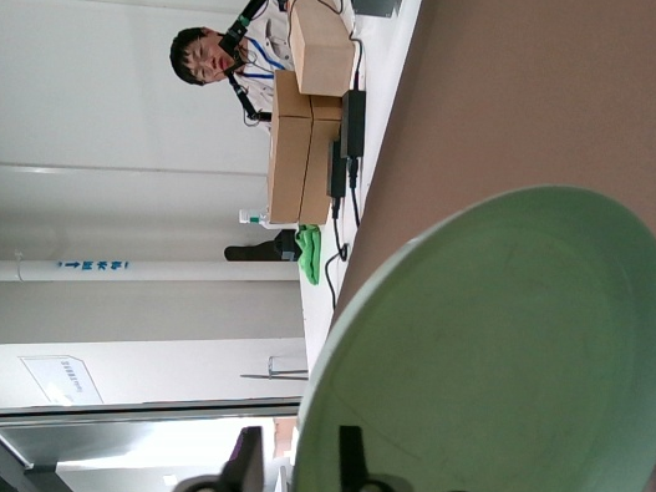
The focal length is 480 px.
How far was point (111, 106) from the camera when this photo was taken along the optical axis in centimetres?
248.6

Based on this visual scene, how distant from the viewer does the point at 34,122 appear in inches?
98.12

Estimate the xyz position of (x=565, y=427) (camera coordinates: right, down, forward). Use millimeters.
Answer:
(99, 76, 195)

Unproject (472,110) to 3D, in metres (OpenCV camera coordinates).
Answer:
(0.123, -0.115, 0.416)

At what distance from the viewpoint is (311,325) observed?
1.301 m

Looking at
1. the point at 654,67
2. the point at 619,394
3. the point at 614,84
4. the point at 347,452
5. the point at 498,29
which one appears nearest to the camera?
the point at 347,452

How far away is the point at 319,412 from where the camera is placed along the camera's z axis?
0.146m

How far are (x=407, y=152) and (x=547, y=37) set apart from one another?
26.9 centimetres

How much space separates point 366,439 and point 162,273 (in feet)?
9.489

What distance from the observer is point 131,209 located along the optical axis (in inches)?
111.60

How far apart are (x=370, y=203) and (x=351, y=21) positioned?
0.376 meters

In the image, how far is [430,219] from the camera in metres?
0.505

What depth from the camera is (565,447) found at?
0.197 m

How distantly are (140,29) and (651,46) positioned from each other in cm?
247.3

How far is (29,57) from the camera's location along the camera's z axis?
7.590 ft

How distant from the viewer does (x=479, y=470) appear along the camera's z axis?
187 mm

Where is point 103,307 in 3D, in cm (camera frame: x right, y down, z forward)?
(-127.9, 35.0, 272.8)

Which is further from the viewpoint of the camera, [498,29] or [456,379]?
[498,29]

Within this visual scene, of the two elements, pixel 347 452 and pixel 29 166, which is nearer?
pixel 347 452

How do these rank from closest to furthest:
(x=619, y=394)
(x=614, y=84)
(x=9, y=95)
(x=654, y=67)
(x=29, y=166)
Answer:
(x=619, y=394), (x=654, y=67), (x=614, y=84), (x=9, y=95), (x=29, y=166)

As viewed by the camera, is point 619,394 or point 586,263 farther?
point 619,394

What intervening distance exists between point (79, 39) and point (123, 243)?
1168 millimetres

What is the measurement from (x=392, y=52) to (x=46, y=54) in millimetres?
2284
